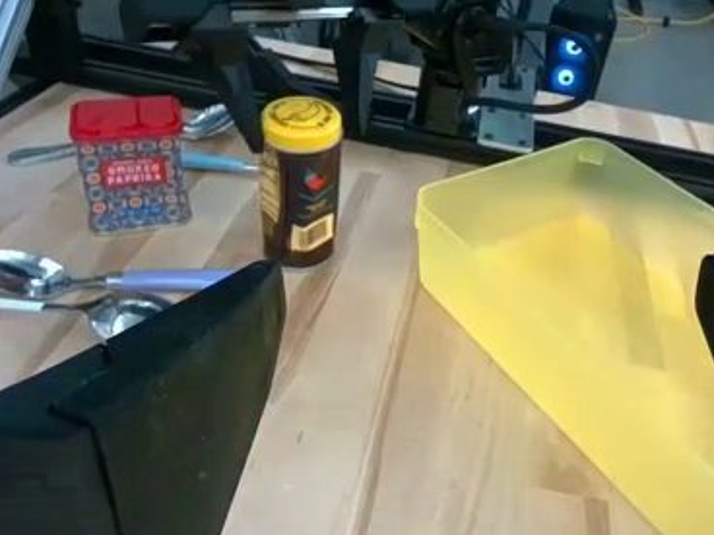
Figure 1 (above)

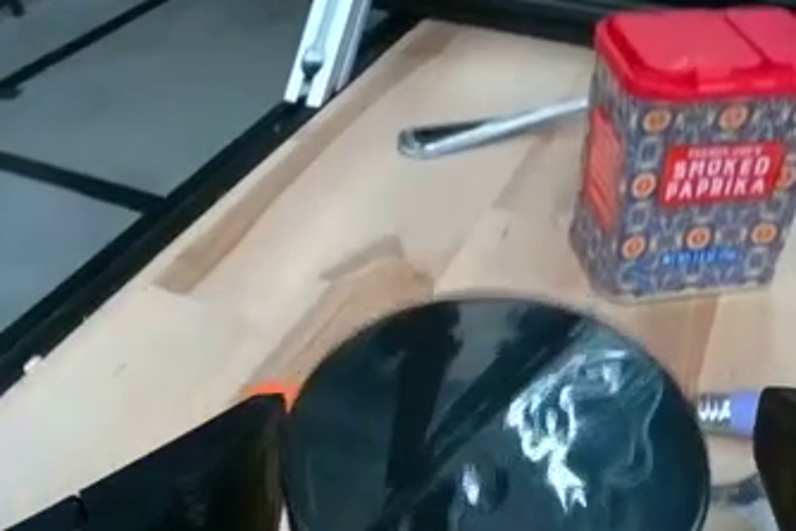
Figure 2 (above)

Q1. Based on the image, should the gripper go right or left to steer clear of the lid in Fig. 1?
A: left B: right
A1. B

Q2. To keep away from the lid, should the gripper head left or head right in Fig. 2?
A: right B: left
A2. B

